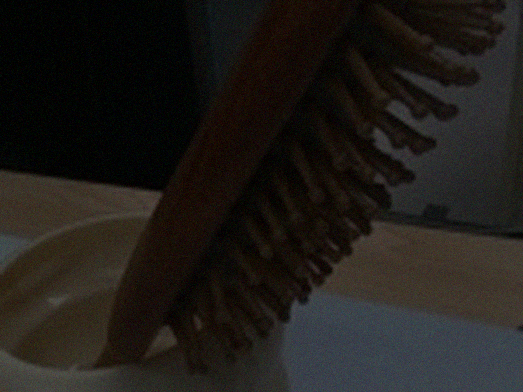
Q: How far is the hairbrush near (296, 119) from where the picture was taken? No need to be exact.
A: 150 mm
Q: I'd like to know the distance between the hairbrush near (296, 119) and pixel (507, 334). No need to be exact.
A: 231 mm
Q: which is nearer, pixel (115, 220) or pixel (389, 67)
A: Pixel (389, 67)
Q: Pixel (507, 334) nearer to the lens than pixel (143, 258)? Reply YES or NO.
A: NO
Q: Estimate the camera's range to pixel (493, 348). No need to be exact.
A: 337 mm
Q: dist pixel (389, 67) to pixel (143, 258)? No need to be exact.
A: 66 mm
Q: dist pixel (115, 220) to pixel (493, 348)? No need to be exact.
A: 178 mm
